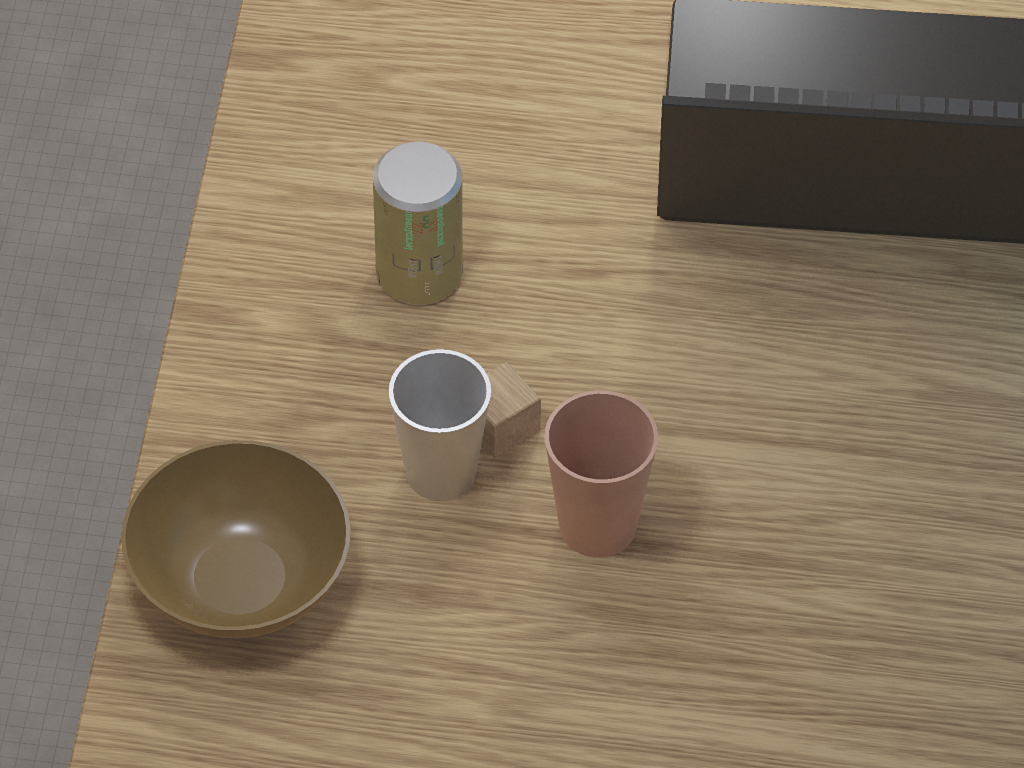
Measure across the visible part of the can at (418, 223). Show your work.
Real span ~ 6.5 cm
Edges: (374, 223), (462, 223)
Span in pixels = 462 - 374 = 88 px
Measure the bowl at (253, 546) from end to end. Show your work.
Real span ~ 15.6 cm
Edges: (138, 489), (331, 585)
Span in pixels = sqrt((331 - 138)**2 + (585 - 489)**2) = 216 px
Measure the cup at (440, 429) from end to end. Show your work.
Real span ~ 11.5 cm
Edges: (440, 350), (440, 500)
Span in pixels = 500 - 350 = 150 px
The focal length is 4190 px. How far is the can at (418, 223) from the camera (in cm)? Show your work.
Distance from the camera = focal length * real span / span in pixels = 4190 * 6.5 / 88 = 309.5 cm
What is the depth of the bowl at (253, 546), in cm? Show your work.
Distance from the camera = focal length * real span / span in pixels = 4190 * 15.6 / 216 = 302.6 cm
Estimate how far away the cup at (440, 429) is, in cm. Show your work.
Distance from the camera = focal length * real span / span in pixels = 4190 * 11.5 / 150 = 321.2 cm
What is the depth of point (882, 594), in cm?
301.2
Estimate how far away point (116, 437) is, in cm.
387.2
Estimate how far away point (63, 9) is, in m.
4.18
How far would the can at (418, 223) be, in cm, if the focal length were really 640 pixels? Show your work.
Distance from the camera = focal length * real span / span in pixels = 640 * 6.5 / 88 = 47.3 cm
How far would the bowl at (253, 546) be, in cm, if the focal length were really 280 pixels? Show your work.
Distance from the camera = focal length * real span / span in pixels = 280 * 15.6 / 216 = 20.2 cm
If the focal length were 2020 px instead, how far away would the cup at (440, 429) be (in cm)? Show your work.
Distance from the camera = focal length * real span / span in pixels = 2020 * 11.5 / 150 = 154.9 cm
